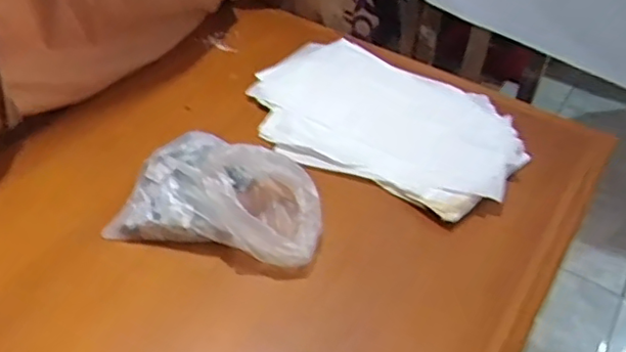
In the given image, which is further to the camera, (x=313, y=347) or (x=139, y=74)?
(x=139, y=74)

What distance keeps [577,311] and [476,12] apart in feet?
3.003

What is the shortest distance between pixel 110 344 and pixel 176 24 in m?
0.576

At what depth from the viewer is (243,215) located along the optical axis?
785 millimetres

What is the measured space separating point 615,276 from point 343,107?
4.219 ft

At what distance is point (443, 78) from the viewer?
1.126 m

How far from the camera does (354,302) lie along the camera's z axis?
80.5cm

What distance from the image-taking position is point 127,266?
814 mm

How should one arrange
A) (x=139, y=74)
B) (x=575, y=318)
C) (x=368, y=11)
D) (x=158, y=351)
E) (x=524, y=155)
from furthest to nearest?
(x=368, y=11) → (x=575, y=318) → (x=139, y=74) → (x=524, y=155) → (x=158, y=351)

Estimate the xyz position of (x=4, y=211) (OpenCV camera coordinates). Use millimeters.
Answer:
(-422, 48, 869)

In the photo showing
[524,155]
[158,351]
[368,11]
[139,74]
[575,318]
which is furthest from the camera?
[368,11]

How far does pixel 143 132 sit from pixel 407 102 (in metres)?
0.444

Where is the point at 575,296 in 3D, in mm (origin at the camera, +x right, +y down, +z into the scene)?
(745, 341, 1804)

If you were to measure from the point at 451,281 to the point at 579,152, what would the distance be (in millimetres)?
427

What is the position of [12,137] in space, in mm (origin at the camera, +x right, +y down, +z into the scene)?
(-470, -60, 994)

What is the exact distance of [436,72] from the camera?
3.716 ft

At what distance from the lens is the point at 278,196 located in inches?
35.43

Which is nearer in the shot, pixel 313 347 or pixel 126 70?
pixel 313 347

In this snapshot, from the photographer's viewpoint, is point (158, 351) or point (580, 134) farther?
point (580, 134)

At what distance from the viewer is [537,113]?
3.684 ft

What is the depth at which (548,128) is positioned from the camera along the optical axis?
1.105m

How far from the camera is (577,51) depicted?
1.359 meters

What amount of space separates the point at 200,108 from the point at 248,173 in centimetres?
23.8
